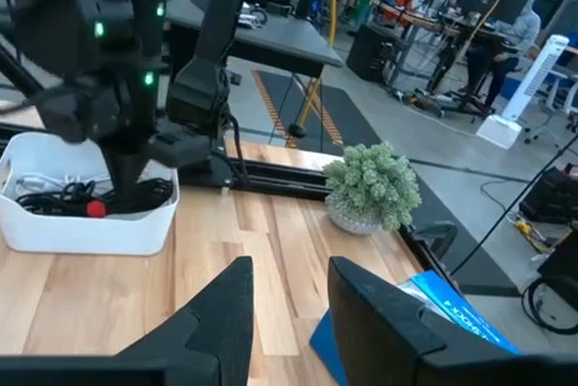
is the small potted plant over 4 inches wide
Answer:
yes
Is the small potted plant or is the person the farther one from the camera?
Answer:
the person
How far does the white tray lie from the point of view of this shot? [inches] Round it.
Answer:
approx. 17 inches
